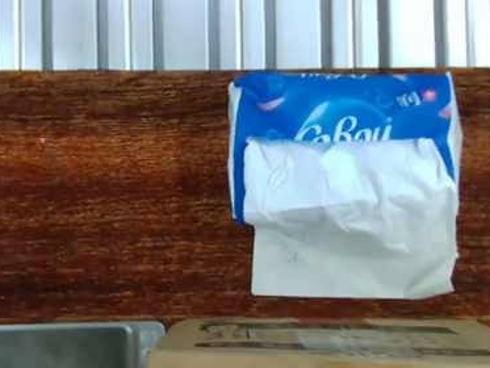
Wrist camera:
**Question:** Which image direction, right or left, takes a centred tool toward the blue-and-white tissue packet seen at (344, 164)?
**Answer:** right

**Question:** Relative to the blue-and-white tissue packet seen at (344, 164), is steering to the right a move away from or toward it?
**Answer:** toward

